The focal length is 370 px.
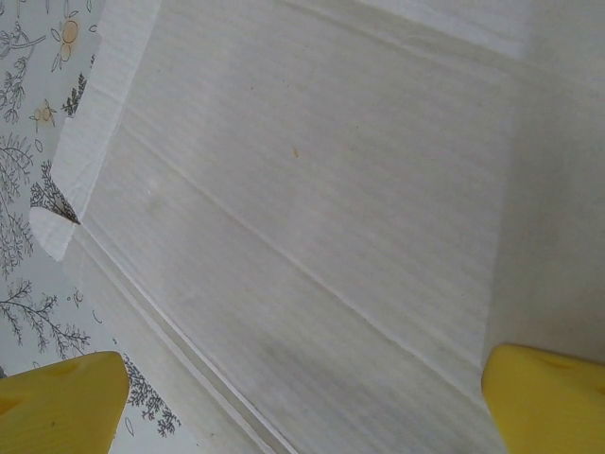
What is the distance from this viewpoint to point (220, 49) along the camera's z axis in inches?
5.31

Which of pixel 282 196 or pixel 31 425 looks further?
pixel 282 196

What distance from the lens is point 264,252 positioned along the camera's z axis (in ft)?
0.413

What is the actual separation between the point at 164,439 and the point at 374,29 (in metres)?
0.170

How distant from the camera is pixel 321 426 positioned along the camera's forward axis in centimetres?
11.6

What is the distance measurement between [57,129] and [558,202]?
0.217 m

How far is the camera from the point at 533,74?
88mm

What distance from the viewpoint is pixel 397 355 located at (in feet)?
0.342

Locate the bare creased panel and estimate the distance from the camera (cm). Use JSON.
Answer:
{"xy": [312, 209], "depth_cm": 11.7}

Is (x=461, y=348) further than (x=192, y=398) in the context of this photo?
No

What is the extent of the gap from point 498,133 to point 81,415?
0.115 m

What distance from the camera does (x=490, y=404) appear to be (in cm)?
9.4

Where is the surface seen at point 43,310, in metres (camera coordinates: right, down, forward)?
(-0.139, 0.045, 0.194)

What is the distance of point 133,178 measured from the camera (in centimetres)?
15.8

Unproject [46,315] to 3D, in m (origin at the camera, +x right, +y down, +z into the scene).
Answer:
(-0.137, 0.047, 0.193)

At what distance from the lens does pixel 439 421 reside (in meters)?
0.099

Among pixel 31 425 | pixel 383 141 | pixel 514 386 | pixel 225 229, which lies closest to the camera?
pixel 31 425

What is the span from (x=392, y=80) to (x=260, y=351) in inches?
3.78
